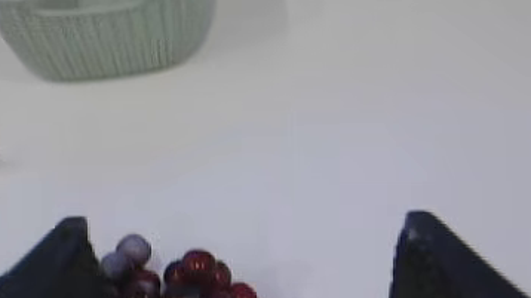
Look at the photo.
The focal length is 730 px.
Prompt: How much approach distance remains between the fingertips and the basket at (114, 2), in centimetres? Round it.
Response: The basket at (114, 2) is 34 centimetres ahead.

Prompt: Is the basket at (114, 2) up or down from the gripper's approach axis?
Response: Go down.

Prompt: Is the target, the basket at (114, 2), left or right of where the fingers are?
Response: It's left for the basket at (114, 2).

